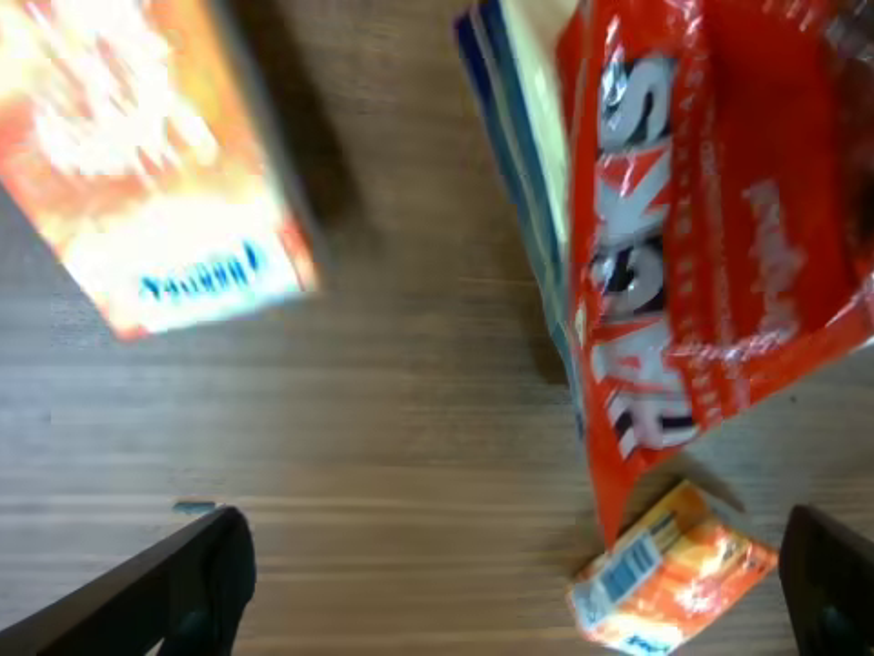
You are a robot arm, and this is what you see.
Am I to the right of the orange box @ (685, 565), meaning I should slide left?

no

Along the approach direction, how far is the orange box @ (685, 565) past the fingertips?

Approx. 88 mm.

